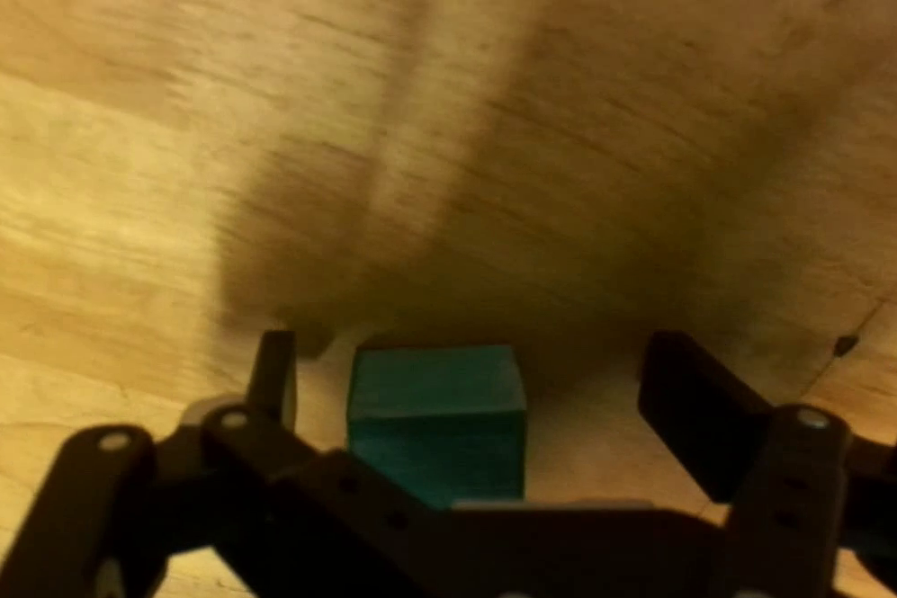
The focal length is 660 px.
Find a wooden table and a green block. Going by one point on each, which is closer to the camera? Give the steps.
Wooden table: at (0, 225), depth ~ 16.2 cm
Green block: at (438, 422), depth ~ 14.2 cm
Compare the depths: 14.2 < 16.2
Answer: green block
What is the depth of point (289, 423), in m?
0.142
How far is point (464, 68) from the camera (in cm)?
13.6
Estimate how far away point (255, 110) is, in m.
0.144
